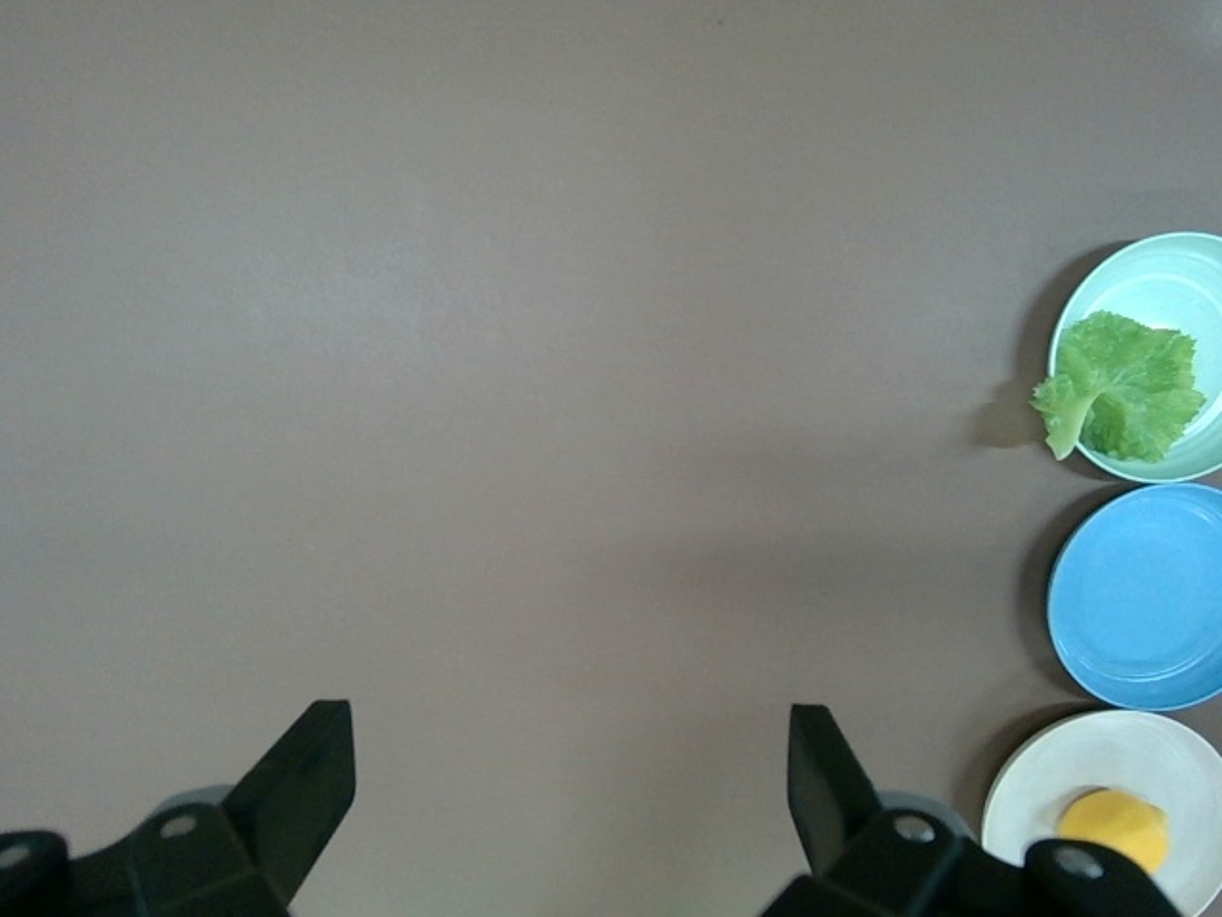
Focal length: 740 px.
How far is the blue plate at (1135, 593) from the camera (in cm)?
64.7
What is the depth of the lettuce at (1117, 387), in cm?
60.4
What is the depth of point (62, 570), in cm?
62.0
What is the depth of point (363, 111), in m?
0.57
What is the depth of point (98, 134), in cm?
57.4
